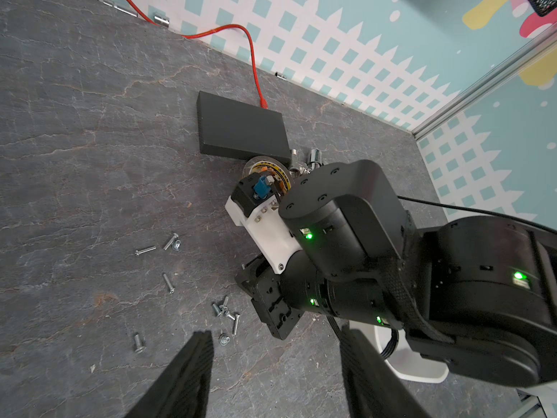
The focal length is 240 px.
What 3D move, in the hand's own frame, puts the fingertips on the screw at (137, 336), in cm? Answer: 14.0 cm left, 13.4 cm down and 10.4 cm forward
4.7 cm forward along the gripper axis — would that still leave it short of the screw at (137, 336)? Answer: yes
